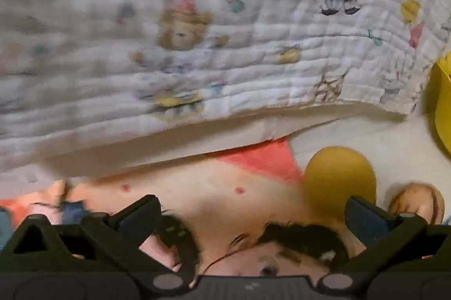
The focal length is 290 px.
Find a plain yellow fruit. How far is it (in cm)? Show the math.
Pixel: (338, 173)
Edge pixels: (305, 197), (371, 165)
Span in the image = sqrt((371 - 305)**2 + (197 - 165)**2) = 73 px
Physical span ~ 5.7 cm
Depth = focal length * physical span / span in the image = 290 * 5.7 / 73 = 22.6 cm
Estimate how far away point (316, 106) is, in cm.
25.4
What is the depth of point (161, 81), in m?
0.156
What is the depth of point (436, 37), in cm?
24.8
